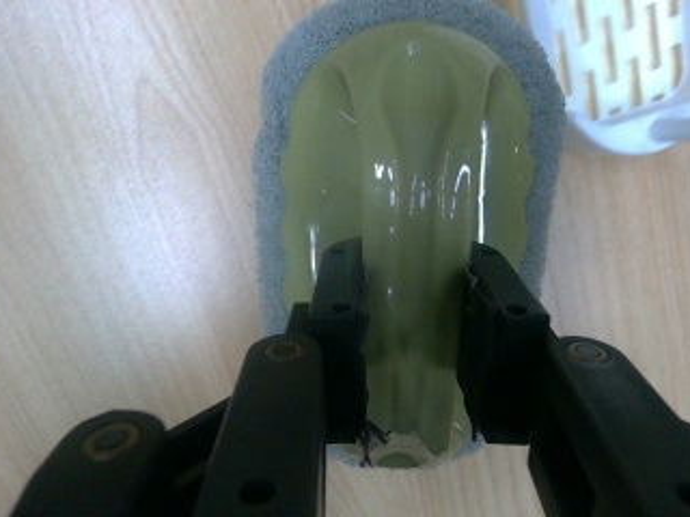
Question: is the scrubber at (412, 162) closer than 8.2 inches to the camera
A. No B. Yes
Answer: B

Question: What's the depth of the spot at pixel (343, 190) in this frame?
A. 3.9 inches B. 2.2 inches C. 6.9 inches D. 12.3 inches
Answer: A

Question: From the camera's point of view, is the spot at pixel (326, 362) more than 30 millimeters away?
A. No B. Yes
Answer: B

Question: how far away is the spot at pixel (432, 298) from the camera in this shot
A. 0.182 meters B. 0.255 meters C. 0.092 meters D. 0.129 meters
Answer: C

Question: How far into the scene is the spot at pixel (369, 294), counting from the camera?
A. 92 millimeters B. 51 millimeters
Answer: A

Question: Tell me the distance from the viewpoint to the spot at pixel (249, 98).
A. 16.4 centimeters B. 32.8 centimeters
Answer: A

